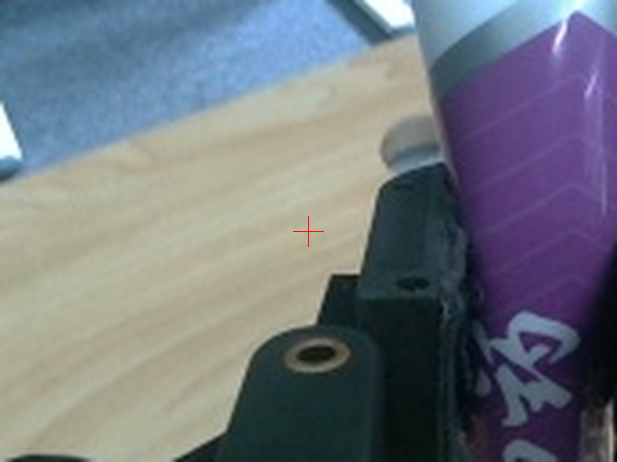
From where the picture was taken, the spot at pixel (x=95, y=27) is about 154 cm away.
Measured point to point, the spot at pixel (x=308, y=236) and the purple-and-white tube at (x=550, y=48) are 24 cm apart.
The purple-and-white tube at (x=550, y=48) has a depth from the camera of 8 cm.
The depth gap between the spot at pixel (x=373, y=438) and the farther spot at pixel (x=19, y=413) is 21 cm.
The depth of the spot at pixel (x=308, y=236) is 31 cm.
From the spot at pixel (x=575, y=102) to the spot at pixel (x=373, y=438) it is 4 cm.
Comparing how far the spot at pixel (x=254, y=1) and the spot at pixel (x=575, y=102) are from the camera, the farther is the spot at pixel (x=254, y=1).
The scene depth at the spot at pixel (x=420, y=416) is 8 cm.
